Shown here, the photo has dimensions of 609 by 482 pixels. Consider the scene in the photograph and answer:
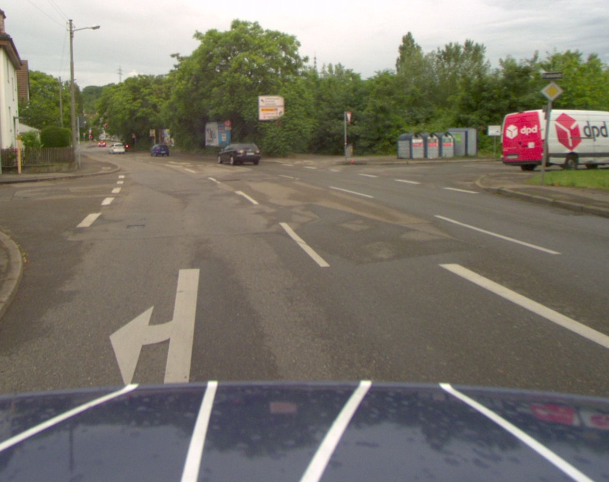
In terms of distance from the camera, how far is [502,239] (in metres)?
8.64

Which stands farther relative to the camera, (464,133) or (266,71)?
(266,71)

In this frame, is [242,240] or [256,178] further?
[256,178]

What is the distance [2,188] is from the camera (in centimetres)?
1549

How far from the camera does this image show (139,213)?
1040 centimetres

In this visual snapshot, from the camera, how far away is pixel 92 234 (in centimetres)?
818

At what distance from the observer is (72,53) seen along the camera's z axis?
26768 mm

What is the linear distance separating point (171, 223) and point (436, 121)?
110ft

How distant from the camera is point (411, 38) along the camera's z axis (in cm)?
5412

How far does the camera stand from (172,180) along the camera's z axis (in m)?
18.7

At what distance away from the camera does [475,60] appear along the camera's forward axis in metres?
41.2

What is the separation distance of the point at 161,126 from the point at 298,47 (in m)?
41.2

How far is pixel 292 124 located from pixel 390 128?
881 cm

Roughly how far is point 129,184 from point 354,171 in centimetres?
1167

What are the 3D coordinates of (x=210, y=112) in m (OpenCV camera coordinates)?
(-8.66, -11.70, 39.73)

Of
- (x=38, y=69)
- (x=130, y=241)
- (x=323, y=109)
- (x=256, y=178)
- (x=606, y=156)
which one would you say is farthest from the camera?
(x=38, y=69)

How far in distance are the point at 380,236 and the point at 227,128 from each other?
34.3 meters

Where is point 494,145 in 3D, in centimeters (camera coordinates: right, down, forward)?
(1241, -664, 3315)

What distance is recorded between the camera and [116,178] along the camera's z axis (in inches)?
768

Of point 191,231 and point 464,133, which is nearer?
point 191,231

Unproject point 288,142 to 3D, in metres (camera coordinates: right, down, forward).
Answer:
(-1.34, -7.25, 33.30)

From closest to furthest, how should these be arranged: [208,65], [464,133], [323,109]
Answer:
[464,133], [208,65], [323,109]

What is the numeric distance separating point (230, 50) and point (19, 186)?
25212mm
